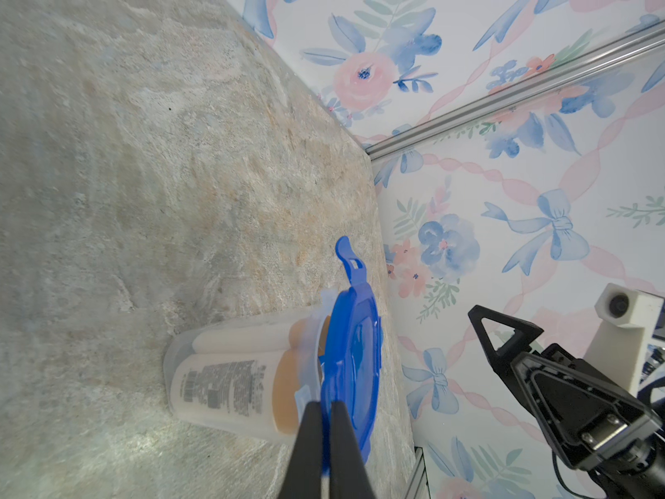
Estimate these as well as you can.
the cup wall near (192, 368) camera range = 18.9 cm
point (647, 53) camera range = 54.7 cm
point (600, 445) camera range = 19.7 cm
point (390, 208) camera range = 76.0 cm
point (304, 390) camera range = 13.2 cm
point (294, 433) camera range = 13.9 cm
